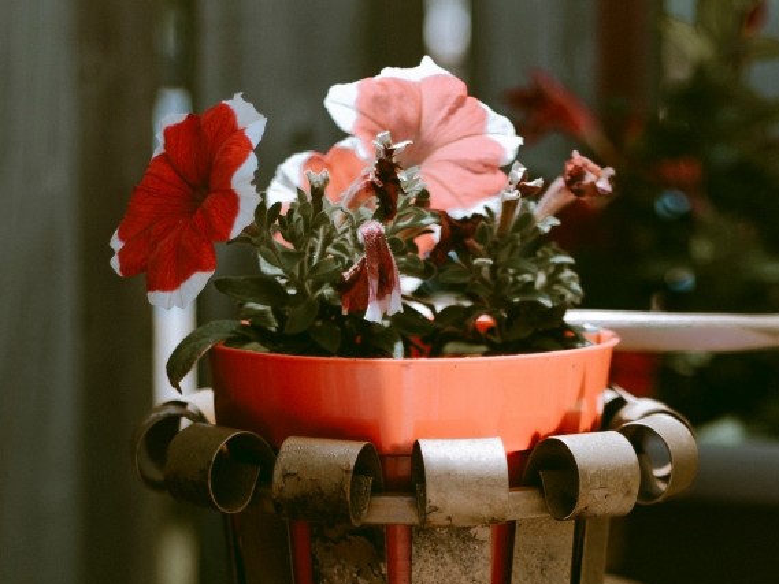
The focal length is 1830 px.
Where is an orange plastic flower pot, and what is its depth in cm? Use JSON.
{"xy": [411, 419], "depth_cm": 64.5}
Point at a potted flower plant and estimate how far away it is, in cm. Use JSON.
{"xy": [374, 354], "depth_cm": 66.8}
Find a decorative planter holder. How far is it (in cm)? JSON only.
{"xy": [431, 503], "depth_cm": 61.6}
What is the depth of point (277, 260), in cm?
66.0
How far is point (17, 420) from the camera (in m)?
0.92
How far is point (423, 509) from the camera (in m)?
0.62
